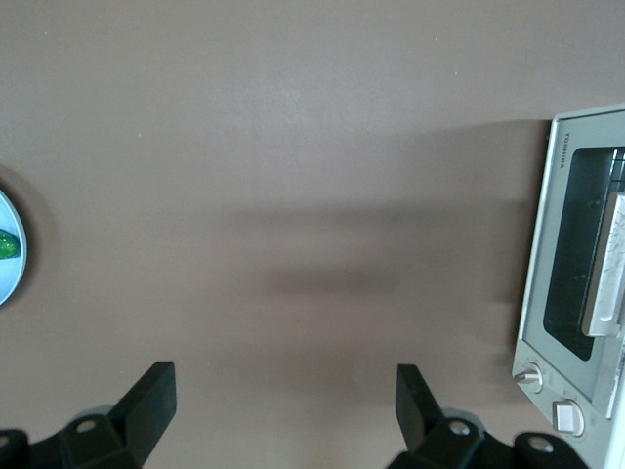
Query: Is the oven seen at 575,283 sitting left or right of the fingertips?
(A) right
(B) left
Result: A
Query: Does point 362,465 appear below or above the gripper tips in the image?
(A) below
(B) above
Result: A
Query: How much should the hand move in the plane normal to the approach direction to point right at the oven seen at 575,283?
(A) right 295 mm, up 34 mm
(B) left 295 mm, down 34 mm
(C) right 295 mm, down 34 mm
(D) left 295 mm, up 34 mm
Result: C
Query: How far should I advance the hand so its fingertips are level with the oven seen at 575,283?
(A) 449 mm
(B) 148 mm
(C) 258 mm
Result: C
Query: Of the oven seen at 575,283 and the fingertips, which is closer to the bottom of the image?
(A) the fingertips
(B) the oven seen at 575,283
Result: A
